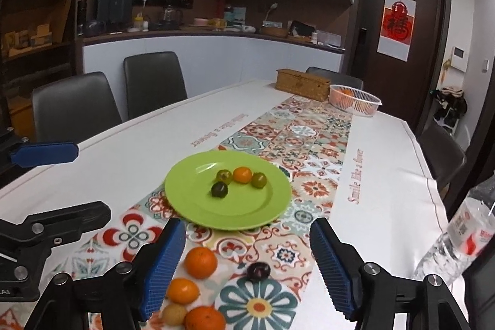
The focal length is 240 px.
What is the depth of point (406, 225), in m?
0.371
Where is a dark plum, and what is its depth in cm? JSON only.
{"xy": [257, 271], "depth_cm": 25.8}
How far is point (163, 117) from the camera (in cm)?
68.1
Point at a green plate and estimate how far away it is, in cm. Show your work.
Position in the image: (244, 211)
Endpoints: (163, 185), (291, 195)
Apparent span = √((291 - 163)² + (195 - 185)²) = 128 px
Real span ≈ 21.7 cm
Distance from the camera = focal length × real span / apparent span = 240 × 21.7 / 128 = 40.7 cm
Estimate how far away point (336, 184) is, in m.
0.473
